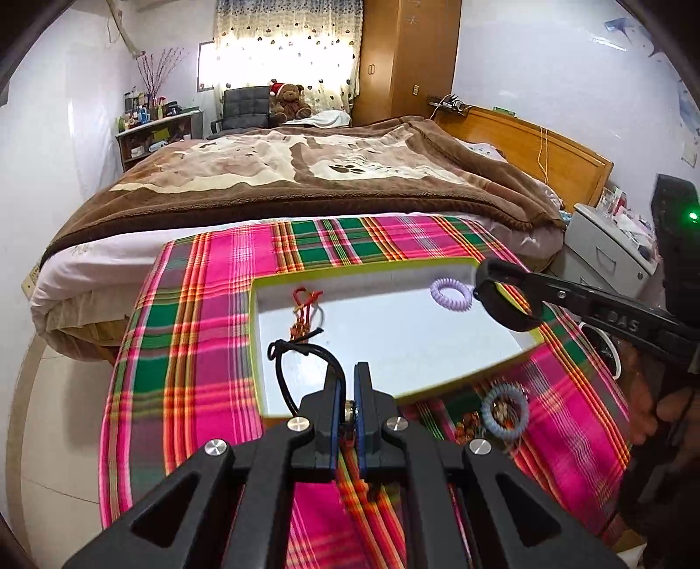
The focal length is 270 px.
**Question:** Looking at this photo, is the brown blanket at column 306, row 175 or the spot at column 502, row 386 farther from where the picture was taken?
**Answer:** The brown blanket at column 306, row 175

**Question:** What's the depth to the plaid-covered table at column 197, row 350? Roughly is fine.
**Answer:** About 9 inches

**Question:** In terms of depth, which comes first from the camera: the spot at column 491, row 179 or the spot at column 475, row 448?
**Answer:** The spot at column 475, row 448

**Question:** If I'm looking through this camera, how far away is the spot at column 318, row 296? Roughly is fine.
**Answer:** About 11 inches

